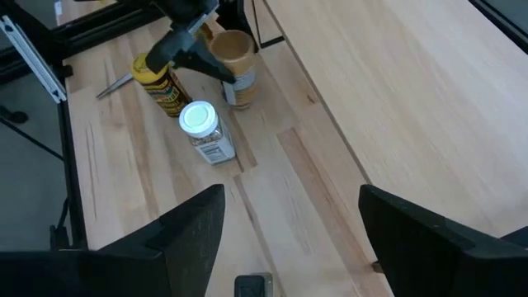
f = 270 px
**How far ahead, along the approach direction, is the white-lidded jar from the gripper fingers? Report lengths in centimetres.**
Looking down the gripper's axis, the fingertips are behind the white-lidded jar by 20.7 centimetres.

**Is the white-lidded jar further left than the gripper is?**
Yes.

